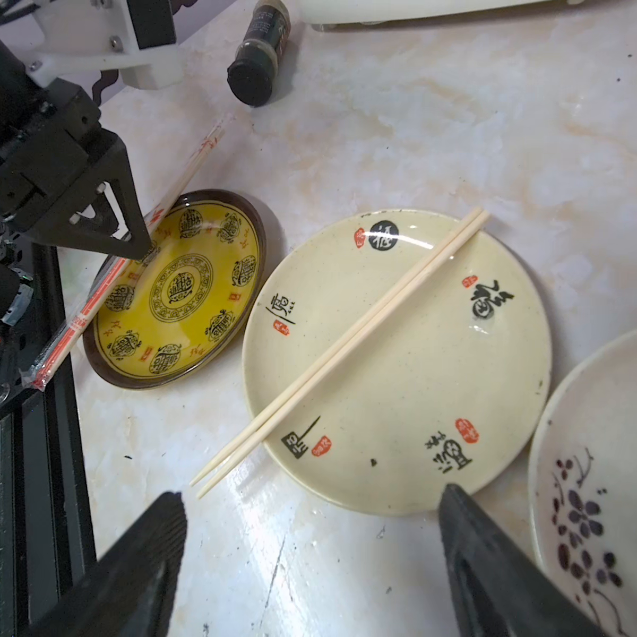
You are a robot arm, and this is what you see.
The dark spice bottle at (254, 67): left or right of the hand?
Should be left.
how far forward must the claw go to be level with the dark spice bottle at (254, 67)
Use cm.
About 31.4 cm along the axis.
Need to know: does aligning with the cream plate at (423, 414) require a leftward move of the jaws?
No
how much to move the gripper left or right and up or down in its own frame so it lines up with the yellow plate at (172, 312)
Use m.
Move the gripper 0.102 m to the left and 0.032 m down.
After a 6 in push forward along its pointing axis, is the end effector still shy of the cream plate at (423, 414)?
No
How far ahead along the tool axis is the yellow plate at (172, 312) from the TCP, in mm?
Looks like 167 mm.
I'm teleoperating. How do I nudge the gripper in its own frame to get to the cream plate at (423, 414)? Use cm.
In the gripper's frame, the offset from the fingertips to the cream plate at (423, 414) is 5.4 cm to the right, 3.3 cm down and 7.0 cm forward.
